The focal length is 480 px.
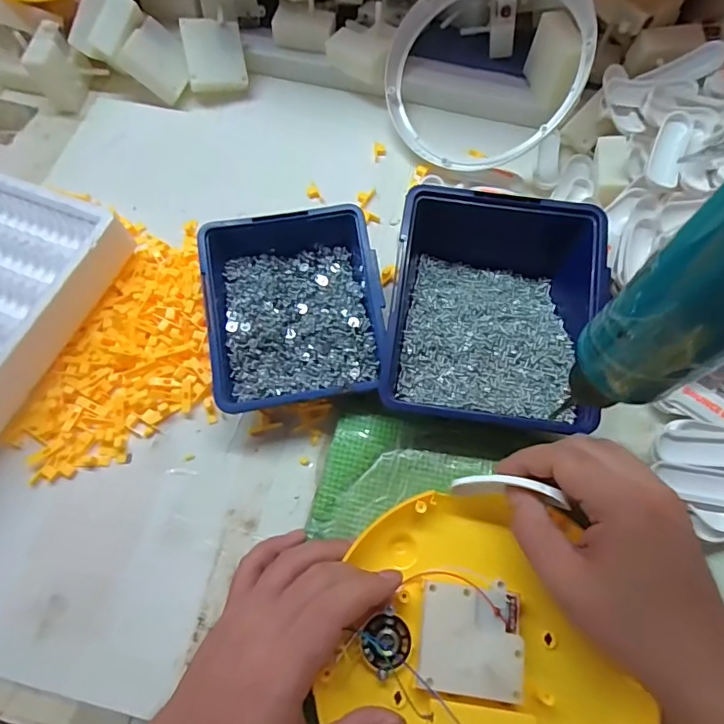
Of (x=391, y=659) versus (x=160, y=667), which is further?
(x=160, y=667)

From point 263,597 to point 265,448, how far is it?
10.9cm

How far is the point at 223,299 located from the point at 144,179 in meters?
0.189

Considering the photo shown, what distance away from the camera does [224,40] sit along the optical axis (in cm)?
46.2

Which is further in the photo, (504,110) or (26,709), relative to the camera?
(504,110)

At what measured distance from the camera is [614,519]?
23.2cm

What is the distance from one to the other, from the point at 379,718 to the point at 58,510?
0.248 metres

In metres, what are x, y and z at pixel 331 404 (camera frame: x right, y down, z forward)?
(-0.022, 0.031, 0.358)

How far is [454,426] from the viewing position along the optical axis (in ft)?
1.115

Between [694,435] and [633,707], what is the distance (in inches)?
6.87

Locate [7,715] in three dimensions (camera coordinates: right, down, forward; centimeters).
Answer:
(-21.4, 21.3, 29.9)

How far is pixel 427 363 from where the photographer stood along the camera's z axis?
337mm

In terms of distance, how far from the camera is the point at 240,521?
1.099ft

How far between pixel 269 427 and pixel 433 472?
122 millimetres

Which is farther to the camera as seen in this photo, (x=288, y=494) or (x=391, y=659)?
(x=288, y=494)

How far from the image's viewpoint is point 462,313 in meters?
0.354

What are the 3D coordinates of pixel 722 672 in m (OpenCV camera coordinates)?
(0.165, 0.141, 0.217)

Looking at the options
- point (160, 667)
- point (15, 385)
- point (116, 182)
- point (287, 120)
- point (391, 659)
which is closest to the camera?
point (391, 659)

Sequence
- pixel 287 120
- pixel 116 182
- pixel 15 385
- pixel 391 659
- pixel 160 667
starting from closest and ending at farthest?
pixel 391 659
pixel 160 667
pixel 15 385
pixel 116 182
pixel 287 120

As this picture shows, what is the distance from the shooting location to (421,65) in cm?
46.5

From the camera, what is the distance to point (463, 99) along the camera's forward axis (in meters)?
0.474

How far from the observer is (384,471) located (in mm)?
333

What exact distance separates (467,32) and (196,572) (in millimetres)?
538
